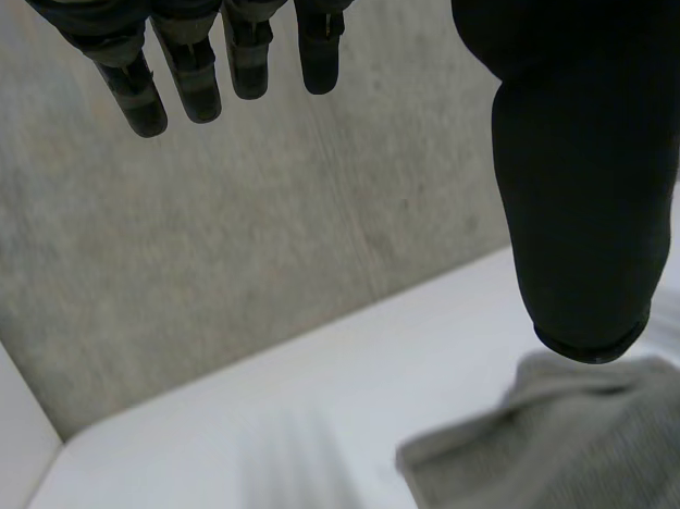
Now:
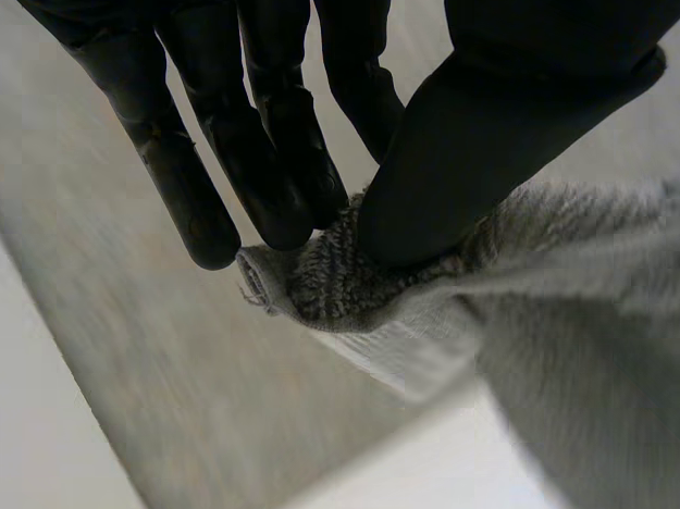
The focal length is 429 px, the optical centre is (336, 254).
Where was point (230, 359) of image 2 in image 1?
[118, 262]
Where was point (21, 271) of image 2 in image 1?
out of view
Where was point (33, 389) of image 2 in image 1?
out of view
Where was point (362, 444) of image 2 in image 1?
[238, 351]
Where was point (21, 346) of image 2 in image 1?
out of view
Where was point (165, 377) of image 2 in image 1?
[52, 271]
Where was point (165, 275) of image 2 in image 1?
[56, 173]
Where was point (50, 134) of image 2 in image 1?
out of view
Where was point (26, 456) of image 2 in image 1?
out of view
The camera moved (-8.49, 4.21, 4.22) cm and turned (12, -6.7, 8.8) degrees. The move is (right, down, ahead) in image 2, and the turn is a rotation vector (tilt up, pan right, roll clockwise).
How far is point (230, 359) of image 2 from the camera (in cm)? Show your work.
In image 1: (118, 262)
Lens distortion: small
With the camera's turn undone = (118, 262) rotated by (-12, 6.7, -8.8) degrees = (182, 380)
Disparity in x = 182 − 230 = -48 px
Pixels from centre = 182 − 336 = -154 px
Depth = (focal length × move right − pixels from centre × move ahead) ÷ disparity = (429 × (-8.49) − (-154) × 4.22) ÷ (-48) = (-3642.21 − (-649.88)) ÷ (-48) = -2992.33 ÷ (-48) = 62.3 cm
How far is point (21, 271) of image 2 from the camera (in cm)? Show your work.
In image 1: out of view, so can't triangulate
Estimated depth ≈ 58.6 cm
